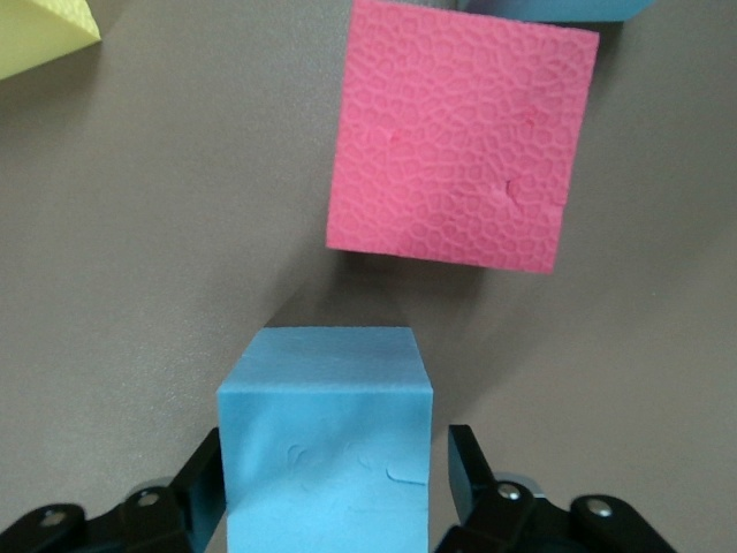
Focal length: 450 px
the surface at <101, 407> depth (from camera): 7.2 in
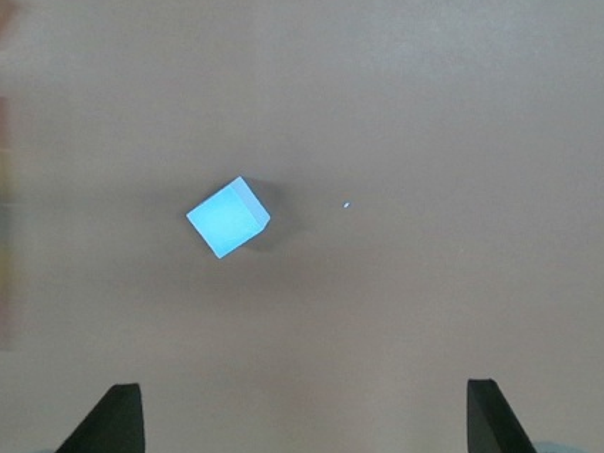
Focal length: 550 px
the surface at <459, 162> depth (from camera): 24.3 in
